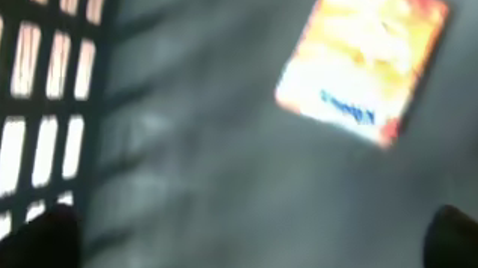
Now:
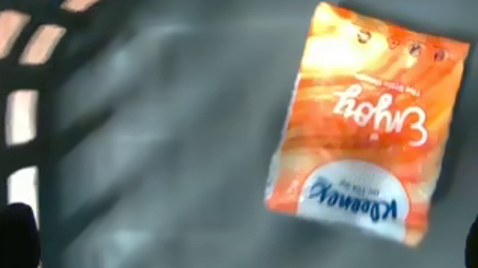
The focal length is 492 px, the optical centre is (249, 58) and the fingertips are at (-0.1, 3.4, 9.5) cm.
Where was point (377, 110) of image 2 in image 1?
[374, 41]
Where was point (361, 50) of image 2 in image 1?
out of view
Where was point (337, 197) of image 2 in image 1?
[332, 101]
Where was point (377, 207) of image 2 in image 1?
[361, 113]
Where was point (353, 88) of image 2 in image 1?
[359, 21]
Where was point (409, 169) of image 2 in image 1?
[389, 90]
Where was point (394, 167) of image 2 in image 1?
[378, 86]
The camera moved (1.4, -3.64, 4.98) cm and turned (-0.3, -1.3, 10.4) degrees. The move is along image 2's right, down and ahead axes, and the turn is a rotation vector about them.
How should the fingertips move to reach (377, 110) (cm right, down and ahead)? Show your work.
Match in image 1: (374, 41)
Lens distortion: small
With the camera's turn undone = (374, 41) rotated by (0.3, 1.3, -10.4) degrees = (381, 15)
Shift in y = 15 - 110 = -95 px
Pixels from centre = 15 - 58 = -43 px
Depth = (focal length * move down - pixels from centre * move ahead) / shift = (492 * (-3.64) - (-43) * 4.98) / (-95) = (-1790.88 - (-214.14)) / (-95) = -1576.74 / (-95) = 16.6 cm
Right of the camera = (x - centre x) * depth / focal length = (377 - 249) * 16.6 / 492 = 4.3 cm
Down from the camera = (y - centre y) * depth / focal length = (110 - 58) * 16.6 / 492 = 1.8 cm
From the fingertips = (right, down, depth) - fingertips = (4.3, 1.8, 16.6) - (-0.1, 3.4, 9.5) = (4.4, -1.6, 7.1) cm
Between the fingers? no
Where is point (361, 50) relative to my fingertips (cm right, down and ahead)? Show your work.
Match in image 1: out of view, so can't triangulate
Depth by eye ≈ 16.4 cm
Right of the camera = (x - centre x) * depth / focal length = (361 - 249) * 16.4 / 492 = 3.7 cm
Down from the camera = (y - centre y) * depth / focal length = (50 - 58) * 16.4 / 492 = -0.3 cm
From the fingertips = (right, down, depth) - fingertips = (3.7, -0.3, 16.4) - (-0.1, 3.4, 9.5) = (3.8, -3.7, 6.9) cm
Between the fingers? no
